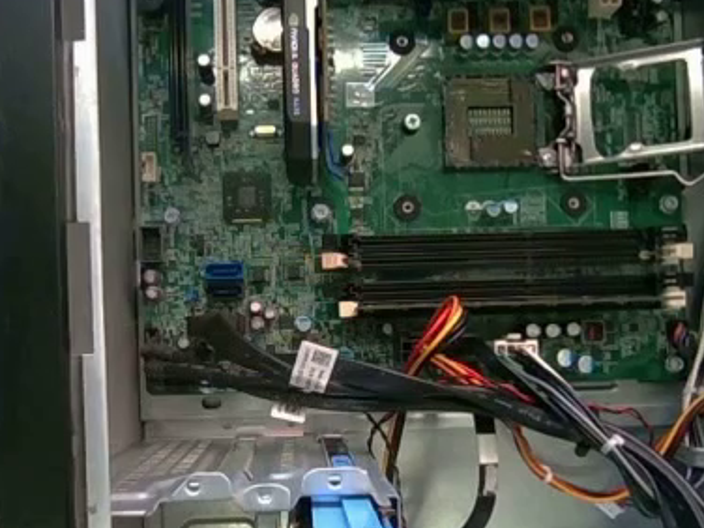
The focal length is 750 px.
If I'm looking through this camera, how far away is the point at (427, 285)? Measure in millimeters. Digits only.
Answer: 328
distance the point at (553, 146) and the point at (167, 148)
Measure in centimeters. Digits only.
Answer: 17.2
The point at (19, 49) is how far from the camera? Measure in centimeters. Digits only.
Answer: 17.4
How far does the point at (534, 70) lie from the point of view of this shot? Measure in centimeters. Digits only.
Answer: 34.9
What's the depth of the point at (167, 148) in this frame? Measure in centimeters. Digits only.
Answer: 33.3
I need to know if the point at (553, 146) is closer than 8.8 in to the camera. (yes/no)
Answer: no
